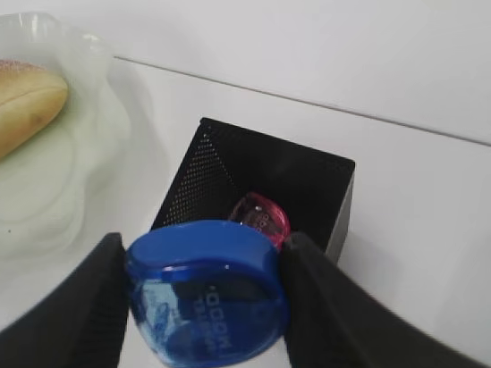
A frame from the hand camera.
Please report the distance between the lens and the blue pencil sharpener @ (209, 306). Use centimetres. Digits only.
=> 10.6
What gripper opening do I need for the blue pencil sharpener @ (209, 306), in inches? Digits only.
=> 1.4
